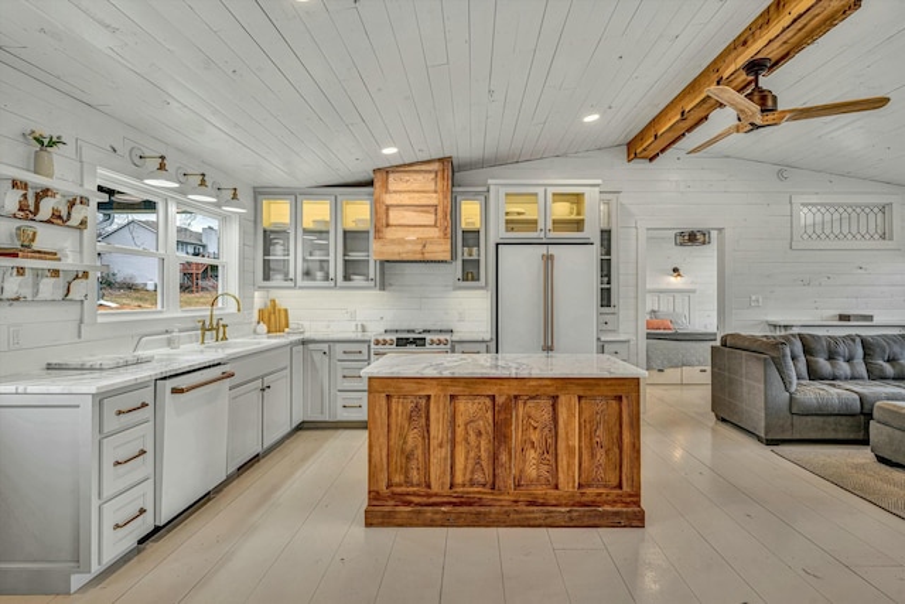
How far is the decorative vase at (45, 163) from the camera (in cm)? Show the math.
Edges: (44, 148), (44, 177)
True size: about 14.4 cm
Apparent size = 177 - 148 = 29 px
Focal length: about 510 px
Distance = focal length * true size / apparent size = 510 * 14.4 / 29 = 253.2 cm
